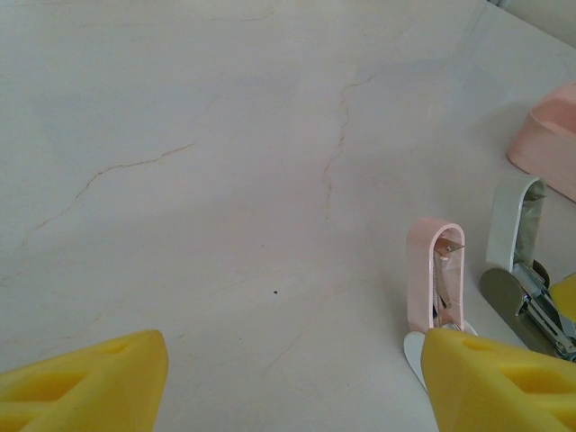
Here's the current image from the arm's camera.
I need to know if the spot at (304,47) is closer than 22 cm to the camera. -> No.
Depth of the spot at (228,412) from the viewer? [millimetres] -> 155 mm.
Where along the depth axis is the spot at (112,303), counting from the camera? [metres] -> 0.179 m.
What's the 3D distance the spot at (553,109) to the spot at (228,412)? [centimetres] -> 40.0 cm.
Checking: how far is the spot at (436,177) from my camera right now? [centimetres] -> 28.7 cm.
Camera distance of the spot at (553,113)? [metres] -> 0.352 m.
